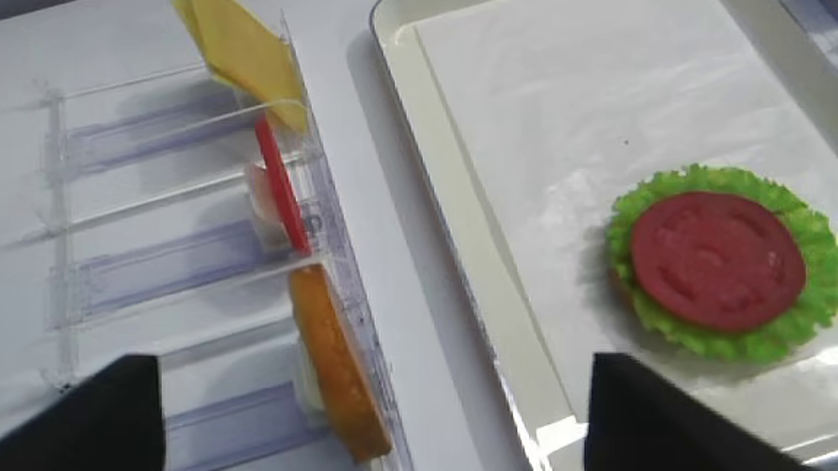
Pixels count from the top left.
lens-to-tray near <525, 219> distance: 42.6 cm.
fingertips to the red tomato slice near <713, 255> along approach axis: 23.9 cm.
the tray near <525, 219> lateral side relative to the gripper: Right.
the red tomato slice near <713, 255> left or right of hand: Right.
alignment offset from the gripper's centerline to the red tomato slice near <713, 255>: Right 17.8 cm / down 7.4 cm.
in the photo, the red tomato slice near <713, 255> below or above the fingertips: Above.
